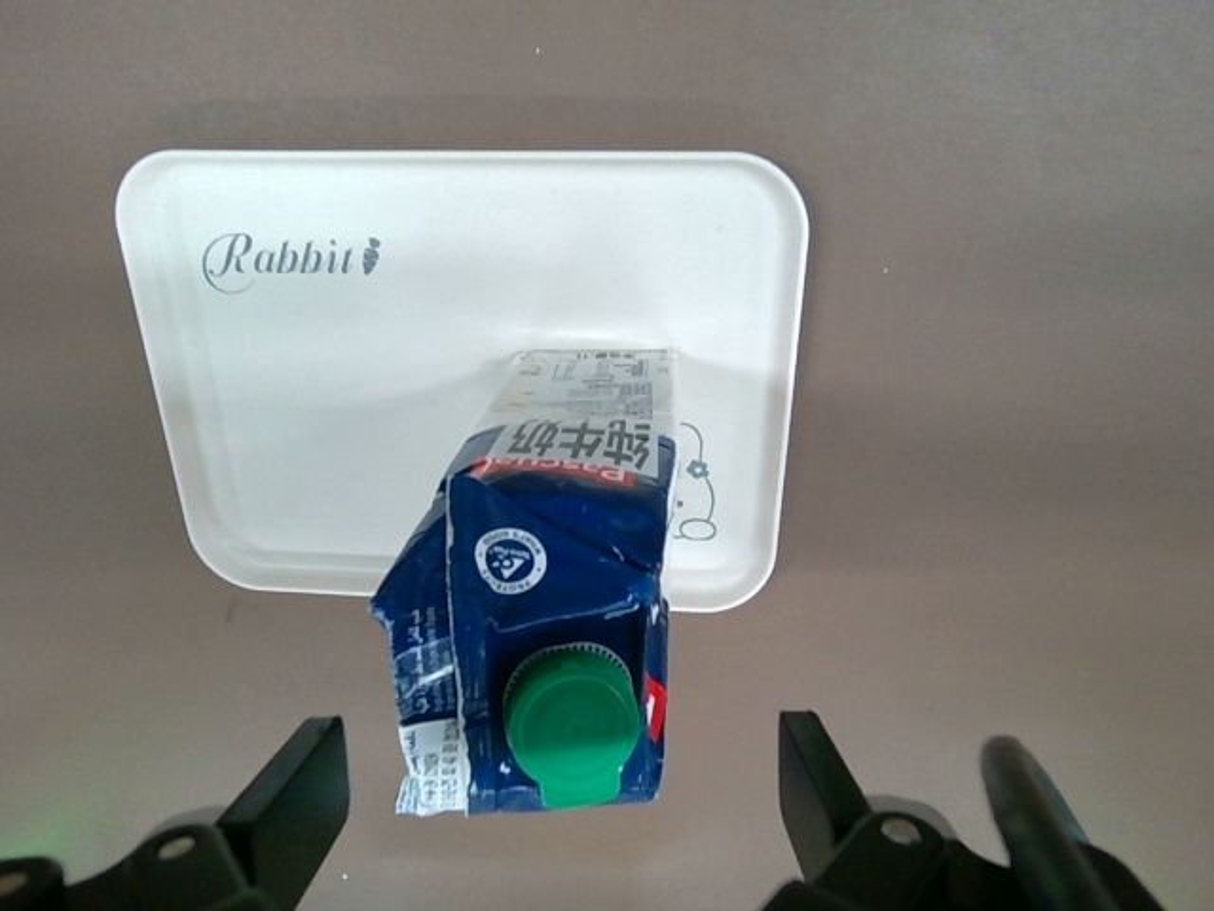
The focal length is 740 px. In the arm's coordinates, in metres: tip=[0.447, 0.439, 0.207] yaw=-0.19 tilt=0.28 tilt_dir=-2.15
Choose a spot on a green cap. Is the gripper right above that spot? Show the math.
Green cap: at (571, 703)
Where the gripper would land: (563, 725)
Offset right in the image ≈ 0.003 m
Offset up in the image ≈ 0.007 m
Image right, in the arm's axes = (cos(yaw), sin(yaw)) = (cos(-0.19), sin(-0.19)) = (0.982, -0.189)
Image up, in the arm's axes = (-sin(yaw), cos(yaw)) = (0.189, 0.982)
Move = offset right × image right + offset up × image up = 0.003 × (0.982, -0.189) + 0.007 × (0.189, 0.982) = (0.004, 0.006) m
Target = tip + move = (0.447, 0.439) + (0.004, 0.006) = (0.451, 0.445) m
Distance to move = √(0.004² + 0.006²) = 0.007 m
Lined up (within 0.02 m)? 0.007 < 0.02, so yes
